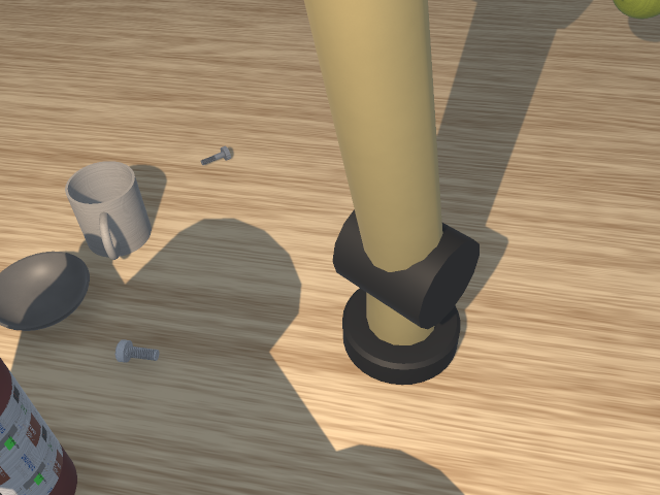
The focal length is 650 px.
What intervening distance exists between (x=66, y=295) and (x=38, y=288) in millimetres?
37

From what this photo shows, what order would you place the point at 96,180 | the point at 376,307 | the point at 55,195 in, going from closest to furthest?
the point at 376,307 < the point at 96,180 < the point at 55,195

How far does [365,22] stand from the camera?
1.150ft

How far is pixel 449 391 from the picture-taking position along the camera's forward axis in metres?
0.644

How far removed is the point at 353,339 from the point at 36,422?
0.291m

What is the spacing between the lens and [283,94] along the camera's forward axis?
1019 millimetres

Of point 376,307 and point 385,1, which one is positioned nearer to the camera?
point 385,1

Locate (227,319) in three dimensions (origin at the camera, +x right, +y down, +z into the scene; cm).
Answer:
(-11.2, 7.8, 71.6)

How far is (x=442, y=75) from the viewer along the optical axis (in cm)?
104.1

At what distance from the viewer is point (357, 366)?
2.170ft

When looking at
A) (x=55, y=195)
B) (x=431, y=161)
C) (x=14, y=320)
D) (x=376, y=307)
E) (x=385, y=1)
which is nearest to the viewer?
(x=385, y=1)

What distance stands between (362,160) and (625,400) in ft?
1.253

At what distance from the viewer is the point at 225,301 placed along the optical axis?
2.405 ft

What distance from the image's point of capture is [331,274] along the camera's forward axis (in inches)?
29.75

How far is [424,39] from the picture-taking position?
1.258 ft

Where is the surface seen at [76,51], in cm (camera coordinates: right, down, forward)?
(-43.9, -34.1, 113.4)

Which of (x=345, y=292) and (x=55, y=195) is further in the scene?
(x=55, y=195)

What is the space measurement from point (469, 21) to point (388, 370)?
2.518 ft

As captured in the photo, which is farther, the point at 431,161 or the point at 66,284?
the point at 66,284

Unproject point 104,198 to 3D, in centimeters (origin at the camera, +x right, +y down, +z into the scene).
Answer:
(-28.0, -6.1, 81.3)

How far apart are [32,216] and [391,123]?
60.3 centimetres

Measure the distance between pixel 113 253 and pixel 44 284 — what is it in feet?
0.315

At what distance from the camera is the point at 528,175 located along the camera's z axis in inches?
34.07
